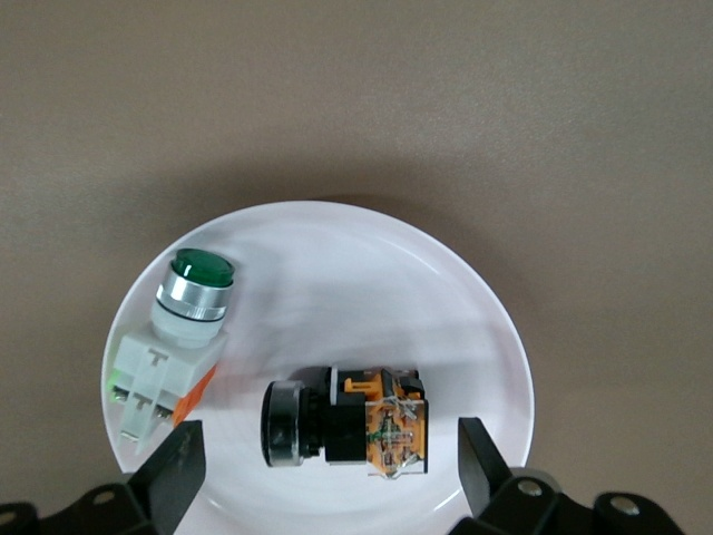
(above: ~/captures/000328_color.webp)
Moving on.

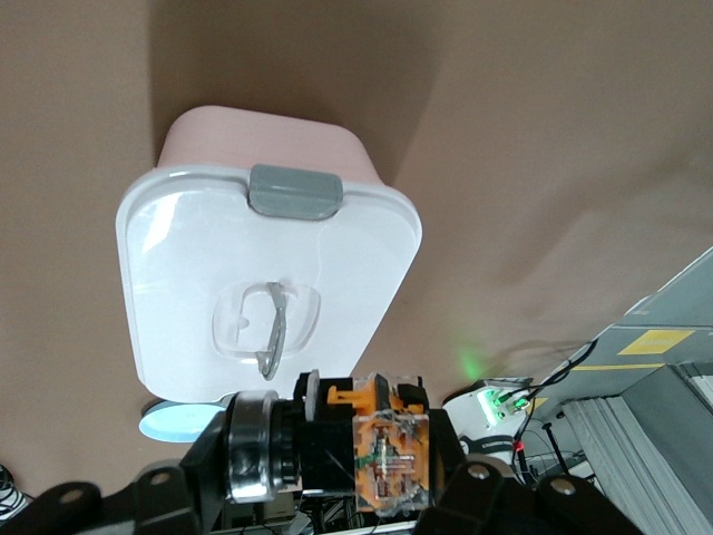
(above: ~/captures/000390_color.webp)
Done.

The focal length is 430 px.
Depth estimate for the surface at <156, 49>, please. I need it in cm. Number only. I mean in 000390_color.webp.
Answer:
35.3
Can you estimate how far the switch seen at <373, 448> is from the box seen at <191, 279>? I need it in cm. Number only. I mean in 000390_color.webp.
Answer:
26.0
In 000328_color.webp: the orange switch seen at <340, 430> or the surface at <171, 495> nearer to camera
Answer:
surface at <171, 495>
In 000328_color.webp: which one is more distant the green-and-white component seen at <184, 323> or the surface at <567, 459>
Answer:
surface at <567, 459>
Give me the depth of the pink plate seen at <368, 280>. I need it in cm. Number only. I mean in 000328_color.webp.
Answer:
18.3
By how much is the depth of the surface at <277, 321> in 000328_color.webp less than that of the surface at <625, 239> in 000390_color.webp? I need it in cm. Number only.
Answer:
48.7
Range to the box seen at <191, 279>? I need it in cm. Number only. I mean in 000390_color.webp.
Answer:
34.3
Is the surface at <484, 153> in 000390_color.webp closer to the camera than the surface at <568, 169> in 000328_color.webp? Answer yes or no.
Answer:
no
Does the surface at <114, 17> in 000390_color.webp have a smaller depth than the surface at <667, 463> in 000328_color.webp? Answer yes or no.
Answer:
no
